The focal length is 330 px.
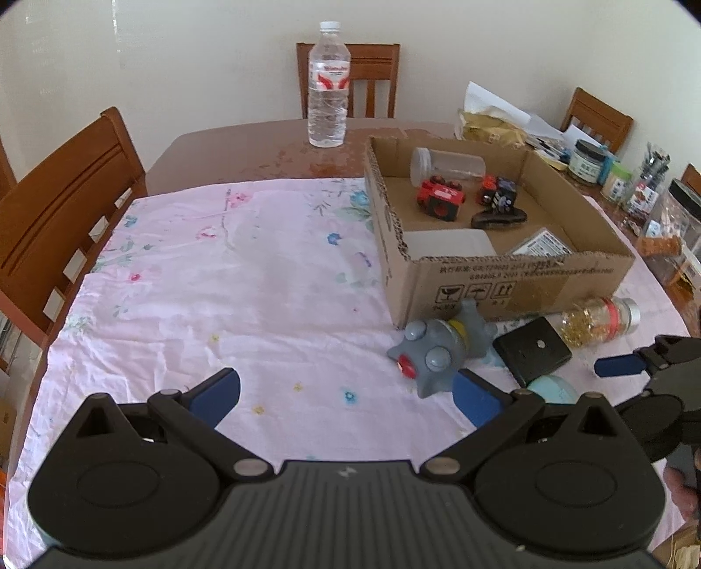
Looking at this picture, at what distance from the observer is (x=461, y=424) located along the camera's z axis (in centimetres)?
21.1

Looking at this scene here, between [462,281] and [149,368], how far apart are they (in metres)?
0.25

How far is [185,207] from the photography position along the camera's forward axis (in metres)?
0.38

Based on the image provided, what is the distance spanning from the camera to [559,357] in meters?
0.24

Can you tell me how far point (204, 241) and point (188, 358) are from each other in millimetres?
149

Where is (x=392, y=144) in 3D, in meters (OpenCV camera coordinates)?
(0.057, -0.191, 0.383)

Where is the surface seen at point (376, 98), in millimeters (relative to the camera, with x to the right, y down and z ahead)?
(114, -769, 1113)

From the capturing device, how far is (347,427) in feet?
0.69

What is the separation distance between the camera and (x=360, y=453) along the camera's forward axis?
7.79 inches

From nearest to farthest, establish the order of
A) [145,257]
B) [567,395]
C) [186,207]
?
[567,395], [145,257], [186,207]

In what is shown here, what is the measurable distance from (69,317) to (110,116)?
380 millimetres

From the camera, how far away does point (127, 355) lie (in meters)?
0.23

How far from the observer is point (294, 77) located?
1050 mm

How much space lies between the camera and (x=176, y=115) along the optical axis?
1.06 metres

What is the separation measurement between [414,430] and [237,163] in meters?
0.46

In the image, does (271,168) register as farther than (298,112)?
No

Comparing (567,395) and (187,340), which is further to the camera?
(187,340)

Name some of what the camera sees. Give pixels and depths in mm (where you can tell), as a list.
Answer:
- grey spiky toy (438,350): 209 mm
- cloth (219,285): 289 mm
- water bottle (329,88)
- cardboard box (517,280): 232 mm
